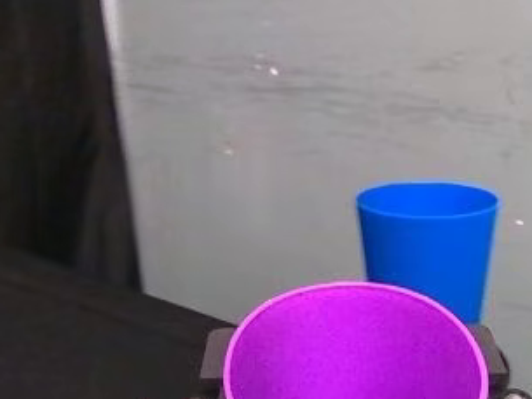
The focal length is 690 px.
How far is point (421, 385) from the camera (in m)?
0.160
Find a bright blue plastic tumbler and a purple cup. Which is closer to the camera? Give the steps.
Bright blue plastic tumbler: at (426, 229), depth ≈ 27.8 cm
Purple cup: at (356, 384), depth ≈ 16.7 cm
Comparison: 16.7 < 27.8
Answer: purple cup
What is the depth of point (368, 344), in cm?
16.5
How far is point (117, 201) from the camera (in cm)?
106.6
